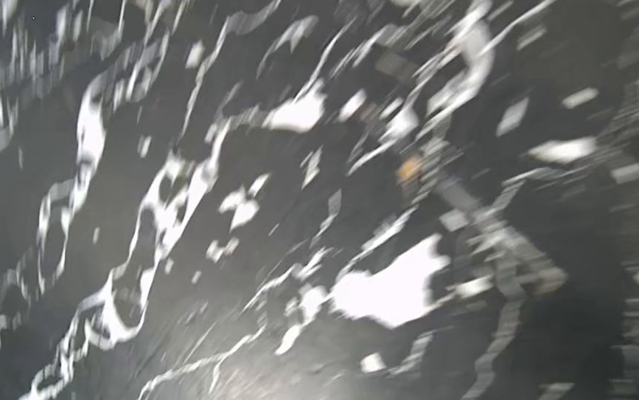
Between the point at (216, 94) and the point at (637, 312), the one closer to the camera is the point at (637, 312).
The front-to-back separation from the point at (471, 385) back to the point at (246, 74) is 0.05 metres.
Relative to the camera, the point at (164, 181) sits at a depth of 0.21 metres.
Looking through the camera, the point at (608, 316) is about 0.15 metres away.
